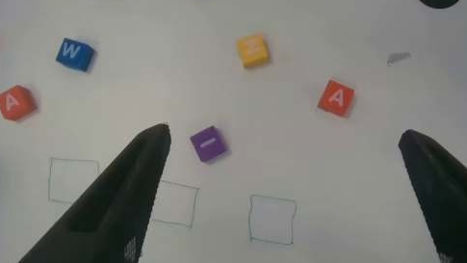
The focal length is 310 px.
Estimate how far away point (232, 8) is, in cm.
37.3
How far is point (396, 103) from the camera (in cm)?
35.4
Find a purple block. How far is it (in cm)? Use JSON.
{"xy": [210, 147], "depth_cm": 33.9}
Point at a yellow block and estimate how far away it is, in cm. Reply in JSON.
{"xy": [250, 44], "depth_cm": 35.0}
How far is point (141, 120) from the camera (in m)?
0.360
